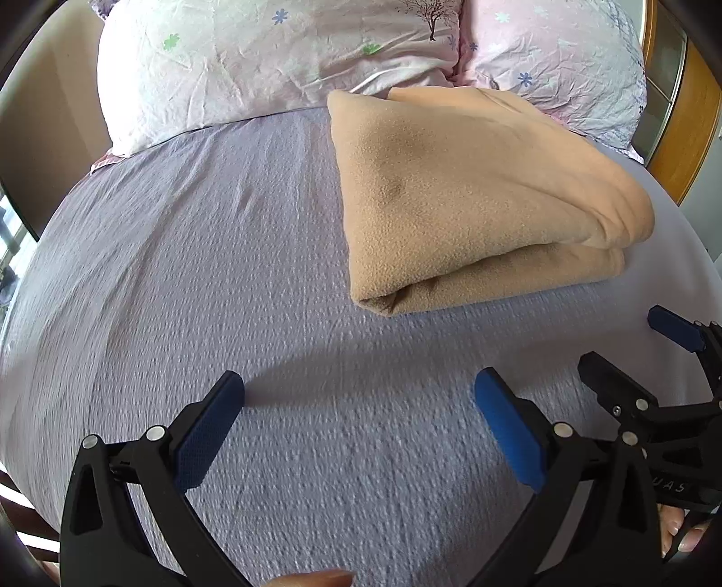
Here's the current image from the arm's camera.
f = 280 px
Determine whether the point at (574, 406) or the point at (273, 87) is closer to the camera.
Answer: The point at (574, 406).
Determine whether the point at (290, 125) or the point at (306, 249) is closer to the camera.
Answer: The point at (306, 249).
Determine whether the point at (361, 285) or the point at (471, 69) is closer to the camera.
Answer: The point at (361, 285).
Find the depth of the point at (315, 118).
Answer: 246 mm.
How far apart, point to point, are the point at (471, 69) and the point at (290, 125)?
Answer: 269 mm.
